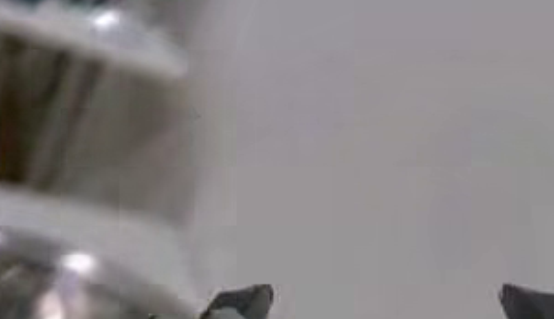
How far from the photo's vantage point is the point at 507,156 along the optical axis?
44.7cm

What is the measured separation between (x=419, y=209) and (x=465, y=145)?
0.070 m

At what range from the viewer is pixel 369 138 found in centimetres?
60.0

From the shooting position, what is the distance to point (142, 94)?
1.277 metres

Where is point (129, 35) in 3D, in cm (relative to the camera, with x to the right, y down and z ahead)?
(-19.7, -16.9, 85.1)

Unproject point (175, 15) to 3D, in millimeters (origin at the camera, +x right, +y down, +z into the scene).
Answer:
(-200, -291, 1252)

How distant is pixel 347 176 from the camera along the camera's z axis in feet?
2.027

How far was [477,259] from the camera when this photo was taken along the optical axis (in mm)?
448

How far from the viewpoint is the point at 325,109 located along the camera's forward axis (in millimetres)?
685

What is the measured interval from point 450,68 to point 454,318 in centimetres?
21.9

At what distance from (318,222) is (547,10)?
1.036ft

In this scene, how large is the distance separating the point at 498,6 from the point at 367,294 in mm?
281

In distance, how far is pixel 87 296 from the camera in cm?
39.3

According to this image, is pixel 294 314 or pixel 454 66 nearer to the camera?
pixel 454 66

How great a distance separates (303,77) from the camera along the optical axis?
74.4 cm

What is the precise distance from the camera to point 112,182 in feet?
4.212

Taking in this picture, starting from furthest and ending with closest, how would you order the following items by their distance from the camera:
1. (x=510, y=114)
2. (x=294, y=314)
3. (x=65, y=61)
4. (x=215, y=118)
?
(x=65, y=61) → (x=215, y=118) → (x=294, y=314) → (x=510, y=114)

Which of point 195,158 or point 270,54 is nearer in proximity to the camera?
point 270,54

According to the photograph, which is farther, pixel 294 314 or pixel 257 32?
pixel 257 32

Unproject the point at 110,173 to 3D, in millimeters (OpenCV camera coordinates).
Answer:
(-338, 28, 1310)

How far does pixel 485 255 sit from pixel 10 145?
1.667 m

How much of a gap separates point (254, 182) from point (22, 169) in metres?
1.175

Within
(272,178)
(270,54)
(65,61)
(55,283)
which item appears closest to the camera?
(55,283)
